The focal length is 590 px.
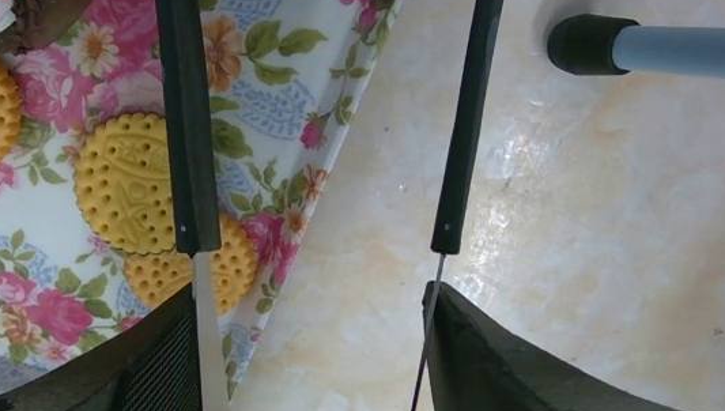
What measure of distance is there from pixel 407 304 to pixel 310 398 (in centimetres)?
6.2

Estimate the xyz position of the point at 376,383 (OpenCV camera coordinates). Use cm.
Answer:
(0.5, 7.8, 25.9)

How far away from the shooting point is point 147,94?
199 mm

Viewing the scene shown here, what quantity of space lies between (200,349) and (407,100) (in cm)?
12.3

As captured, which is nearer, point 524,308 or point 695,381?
point 524,308

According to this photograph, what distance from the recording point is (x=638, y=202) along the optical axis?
0.240 meters

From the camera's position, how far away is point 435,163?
22.5 cm

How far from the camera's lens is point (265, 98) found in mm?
205

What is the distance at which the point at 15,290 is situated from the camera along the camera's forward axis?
221 mm

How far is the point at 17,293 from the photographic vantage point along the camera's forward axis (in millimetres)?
221

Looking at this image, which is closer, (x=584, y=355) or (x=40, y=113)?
(x=40, y=113)

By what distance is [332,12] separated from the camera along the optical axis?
19.8 centimetres

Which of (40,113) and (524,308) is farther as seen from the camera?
(524,308)

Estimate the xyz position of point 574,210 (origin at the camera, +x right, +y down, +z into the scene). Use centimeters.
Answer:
(8.3, 0.2, 23.8)

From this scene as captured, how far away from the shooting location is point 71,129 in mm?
200

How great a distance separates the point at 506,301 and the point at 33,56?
0.203 m

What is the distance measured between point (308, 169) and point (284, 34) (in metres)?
0.047

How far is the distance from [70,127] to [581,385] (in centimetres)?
18.4

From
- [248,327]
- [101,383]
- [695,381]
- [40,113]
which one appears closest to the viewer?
[101,383]

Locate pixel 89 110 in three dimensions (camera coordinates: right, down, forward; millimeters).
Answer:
(-95, -33, 198)

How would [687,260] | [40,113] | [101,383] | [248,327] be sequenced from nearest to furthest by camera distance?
1. [101,383]
2. [40,113]
3. [248,327]
4. [687,260]

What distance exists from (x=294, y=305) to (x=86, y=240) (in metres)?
0.086

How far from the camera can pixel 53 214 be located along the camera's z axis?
0.211 m
